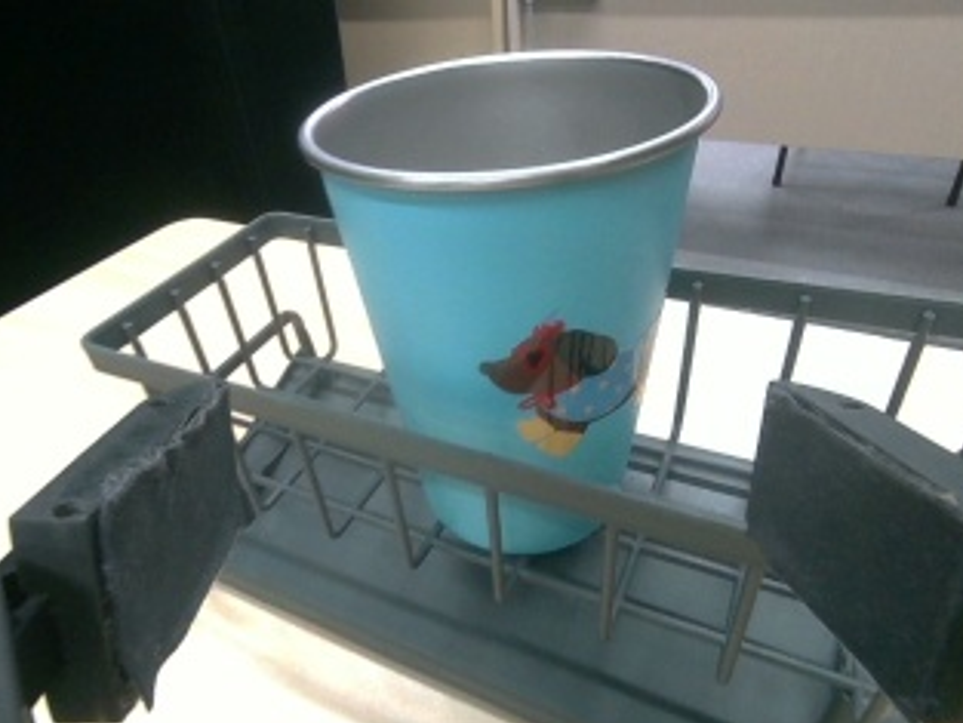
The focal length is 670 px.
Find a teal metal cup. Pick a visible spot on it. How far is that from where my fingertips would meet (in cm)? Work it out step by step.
Where the fingertips would meet: pixel (482, 408), depth ≈ 11.2 cm
Teal metal cup: pixel (564, 207), depth ≈ 11.6 cm
Ahead = object depth - fingertip depth = 11.6 - 11.2 = 0.4 cm
Right of the fingertips ≈ 1.5 cm
Down from the fingertips ≈ -3.5 cm
Distance = √(ahead² + right² + down²) = √(0.4² + 1.5² + (-3.5)²) = 3.8 cm
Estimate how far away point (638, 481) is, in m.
0.218
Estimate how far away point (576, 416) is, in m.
0.150
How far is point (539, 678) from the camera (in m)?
0.190
